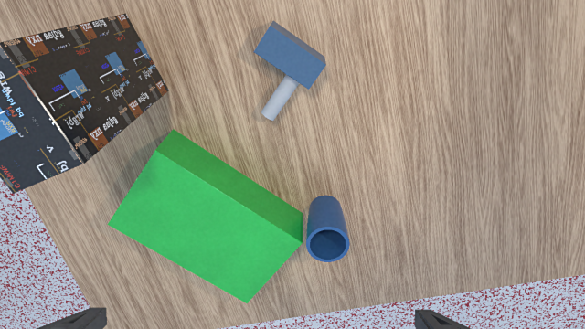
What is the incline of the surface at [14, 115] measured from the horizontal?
0°
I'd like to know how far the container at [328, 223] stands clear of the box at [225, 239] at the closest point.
0.5 centimetres
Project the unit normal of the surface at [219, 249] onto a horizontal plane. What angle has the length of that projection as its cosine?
90°
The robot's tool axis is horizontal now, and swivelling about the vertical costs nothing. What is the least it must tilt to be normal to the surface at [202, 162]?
0°
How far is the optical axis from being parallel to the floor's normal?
25°
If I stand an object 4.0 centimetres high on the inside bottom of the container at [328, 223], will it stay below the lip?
yes
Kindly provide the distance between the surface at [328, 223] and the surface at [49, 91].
30.2 centimetres
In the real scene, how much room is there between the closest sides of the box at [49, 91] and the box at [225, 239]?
4.3 centimetres
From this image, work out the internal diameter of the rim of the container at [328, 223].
4.2 centimetres
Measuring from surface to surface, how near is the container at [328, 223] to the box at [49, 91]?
22.0 centimetres
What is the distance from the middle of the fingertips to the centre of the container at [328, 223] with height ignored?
18.6 centimetres
